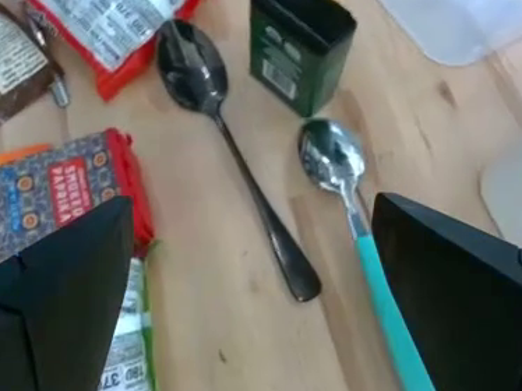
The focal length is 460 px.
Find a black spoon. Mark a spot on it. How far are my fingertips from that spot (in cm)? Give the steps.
Where the fingertips would meet: at (265, 220), depth ≈ 10.9 cm
Black spoon: at (196, 70), depth ≈ 30.8 cm
Ahead = object depth − fingertip depth = 30.8 − 10.9 = 19.9 cm
Right of the fingertips ≈ -2.7 cm
Down from the fingertips ≈ -6.8 cm
Total distance = √(ahead² + right² + down²) = √(19.9² + (-2.7)² + (-6.8)²) = 21.2 cm
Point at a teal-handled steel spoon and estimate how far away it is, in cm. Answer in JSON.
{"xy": [342, 173], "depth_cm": 28.5}
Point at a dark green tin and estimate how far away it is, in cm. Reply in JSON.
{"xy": [302, 27], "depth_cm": 24.1}
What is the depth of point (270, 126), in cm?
31.0
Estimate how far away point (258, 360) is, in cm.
25.5
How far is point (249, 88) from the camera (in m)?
0.32
